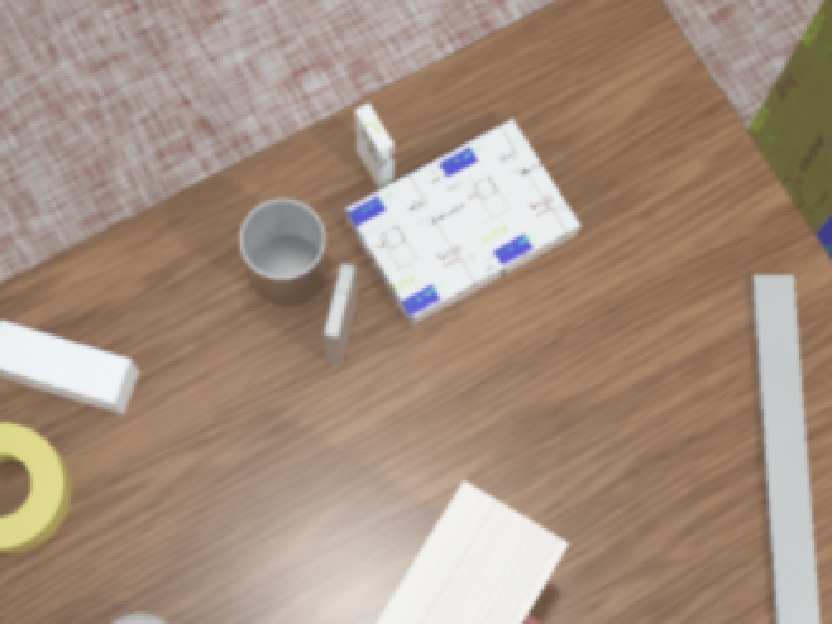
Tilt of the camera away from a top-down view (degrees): 17
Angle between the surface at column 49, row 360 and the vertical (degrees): 90
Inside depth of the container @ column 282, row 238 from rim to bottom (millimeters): 45
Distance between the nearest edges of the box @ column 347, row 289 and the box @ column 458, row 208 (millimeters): 16
